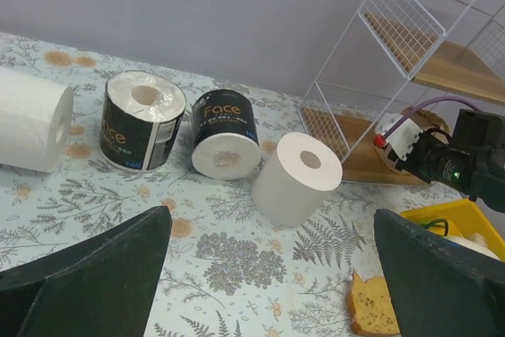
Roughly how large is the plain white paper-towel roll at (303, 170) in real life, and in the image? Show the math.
True size: about 14.1 cm
Edge pixels: (270, 218), (322, 144)
Apparent size = sqrt((322 - 270)^2 + (218 - 144)^2) = 90 px
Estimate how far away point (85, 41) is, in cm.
61.4
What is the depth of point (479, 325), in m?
0.074
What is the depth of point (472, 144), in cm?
49.3
